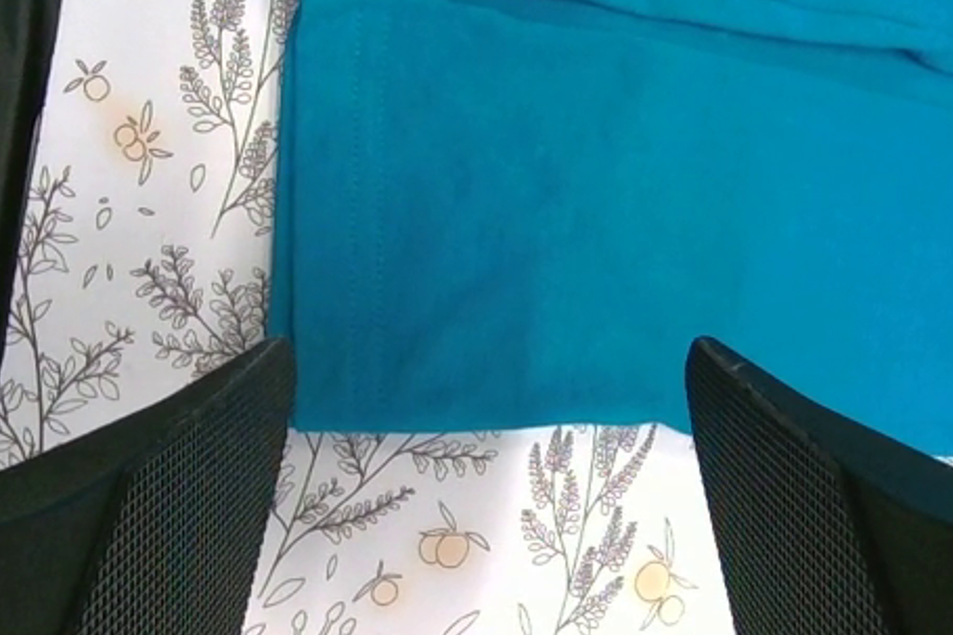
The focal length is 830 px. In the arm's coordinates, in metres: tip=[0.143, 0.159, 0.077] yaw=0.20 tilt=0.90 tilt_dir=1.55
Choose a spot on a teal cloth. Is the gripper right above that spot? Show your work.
Teal cloth: pixel (752, 42)
Spot straight below the gripper: (425, 324)
Offset right in the picture: about 0.092 m
Offset up in the picture: about 0.077 m
Picture right, in the arm's axes = (cos(yaw), sin(yaw)) = (cos(0.20), sin(0.20)) = (0.980, 0.199)
Picture up, in the arm's axes = (-sin(yaw), cos(yaw)) = (-0.199, 0.980)
Move = offset right * picture right + offset up * picture up = 0.092 * (0.980, 0.199) + 0.077 * (-0.199, 0.980) = (0.075, 0.094) m
Target = tip + move = (0.143, 0.159) + (0.075, 0.094) = (0.218, 0.253) m
Length of the move = sqrt(0.075^2 + 0.094^2) = 0.120 m
Lined up (within 0.02 m)? 0.120 >= 0.02, so no
